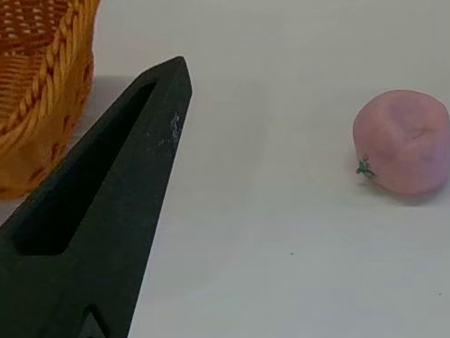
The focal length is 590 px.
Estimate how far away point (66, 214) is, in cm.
9.0
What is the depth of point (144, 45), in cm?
52.6
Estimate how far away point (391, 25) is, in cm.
53.7
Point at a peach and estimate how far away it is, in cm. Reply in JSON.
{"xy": [401, 128], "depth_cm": 37.3}
